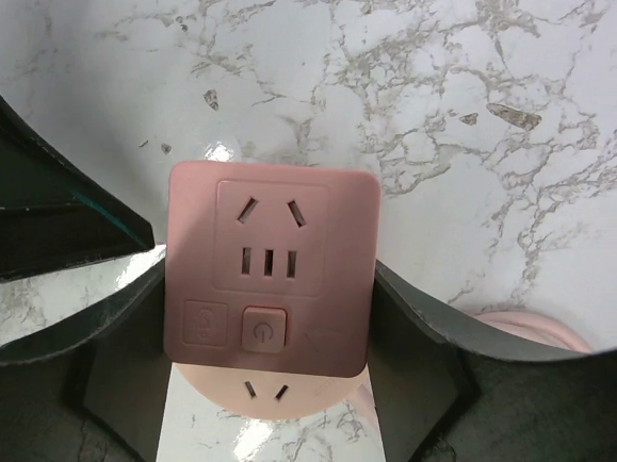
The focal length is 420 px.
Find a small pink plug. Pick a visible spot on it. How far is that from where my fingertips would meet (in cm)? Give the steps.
Where the fingertips would meet: pixel (268, 265), depth: about 14.9 cm
Small pink plug: pixel (270, 265), depth: about 11.7 cm
Forward = object depth - fingertip depth = 11.7 - 14.9 = -3.2 cm
Right of the fingertips: about 0.1 cm
Down from the fingertips: about -0.4 cm
Straight-line distance = sqrt(forward^2 + right^2 + down^2) = sqrt((-3.2)^2 + 0.1^2 + (-0.4)^2) = 3.2 cm
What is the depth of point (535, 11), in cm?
20.0
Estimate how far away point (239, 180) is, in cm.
11.4
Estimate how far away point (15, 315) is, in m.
0.216
